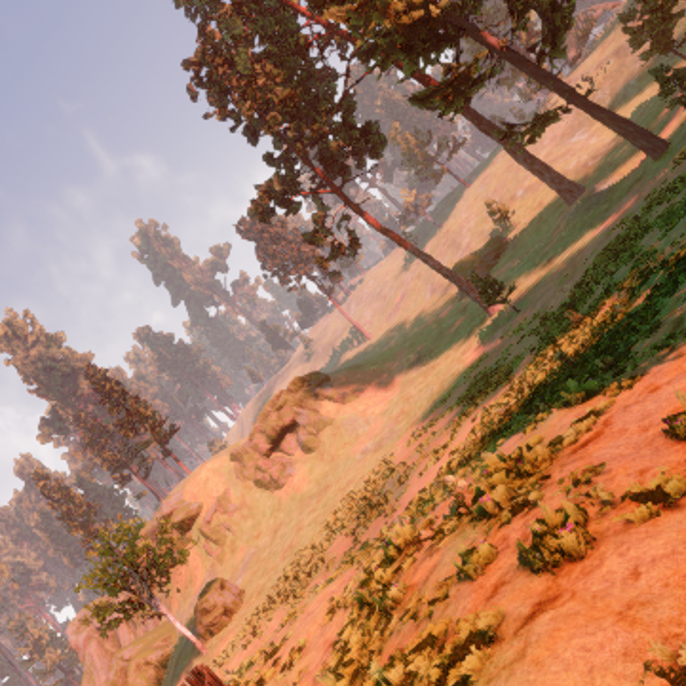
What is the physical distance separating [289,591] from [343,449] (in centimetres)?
1589

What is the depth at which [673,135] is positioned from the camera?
3812 cm

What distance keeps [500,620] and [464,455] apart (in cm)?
1663

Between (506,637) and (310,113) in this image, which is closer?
(506,637)

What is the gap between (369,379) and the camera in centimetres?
5518

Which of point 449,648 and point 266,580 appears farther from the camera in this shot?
point 266,580

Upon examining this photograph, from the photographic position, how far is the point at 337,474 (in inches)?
1729

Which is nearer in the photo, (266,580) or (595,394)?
(595,394)

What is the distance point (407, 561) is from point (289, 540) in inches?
1290

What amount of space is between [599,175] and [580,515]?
46.1 meters

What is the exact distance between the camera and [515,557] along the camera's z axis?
7.18 metres

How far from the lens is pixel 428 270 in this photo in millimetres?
77497

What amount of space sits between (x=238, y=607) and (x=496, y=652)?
3678 cm

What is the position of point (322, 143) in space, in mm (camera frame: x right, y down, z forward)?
(-1919, -14895, 46987)

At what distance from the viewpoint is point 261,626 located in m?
32.4

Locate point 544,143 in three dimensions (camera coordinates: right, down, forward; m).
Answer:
(19.89, -20.21, 67.92)

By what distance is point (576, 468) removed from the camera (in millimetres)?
8713

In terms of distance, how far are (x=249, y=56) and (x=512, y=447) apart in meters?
41.5

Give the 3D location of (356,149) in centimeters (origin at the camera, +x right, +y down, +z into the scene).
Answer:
(63, -1467, 4811)

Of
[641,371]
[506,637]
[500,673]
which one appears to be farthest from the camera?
[641,371]

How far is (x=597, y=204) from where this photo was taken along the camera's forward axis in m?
42.5

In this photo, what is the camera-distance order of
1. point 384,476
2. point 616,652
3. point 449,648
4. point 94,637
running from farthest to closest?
1. point 94,637
2. point 384,476
3. point 449,648
4. point 616,652

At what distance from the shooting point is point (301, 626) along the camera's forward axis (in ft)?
46.2
